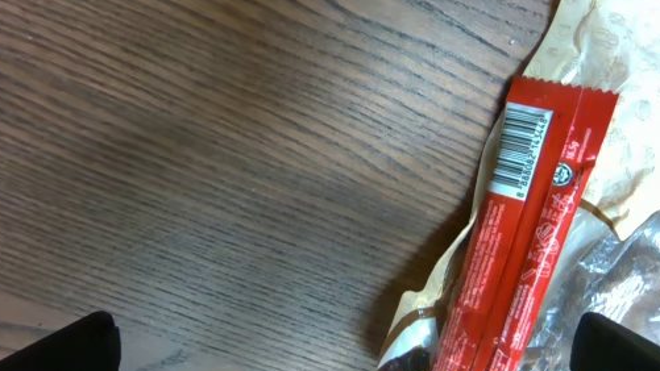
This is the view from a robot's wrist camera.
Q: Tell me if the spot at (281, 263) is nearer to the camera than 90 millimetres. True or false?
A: false
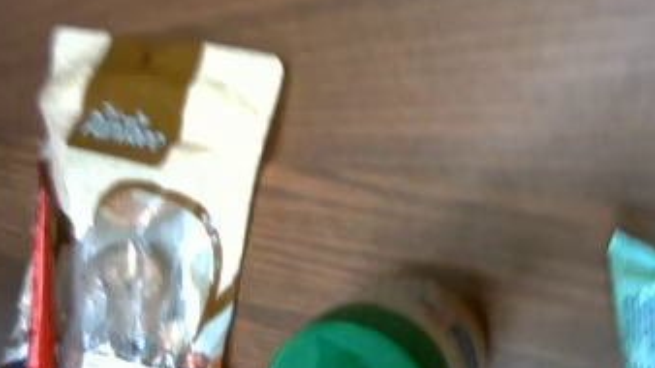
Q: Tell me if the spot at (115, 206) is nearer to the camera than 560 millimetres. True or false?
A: true
